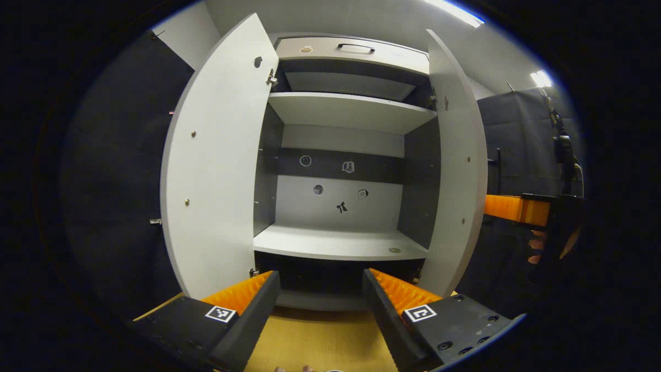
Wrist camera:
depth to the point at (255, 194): 45.1 cm
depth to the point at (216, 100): 20.6 cm
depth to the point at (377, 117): 53.5 cm
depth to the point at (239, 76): 24.5 cm
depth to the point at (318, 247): 44.7 cm
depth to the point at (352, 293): 48.5 cm
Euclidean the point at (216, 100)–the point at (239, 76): 9.7 cm
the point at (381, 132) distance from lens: 67.2 cm
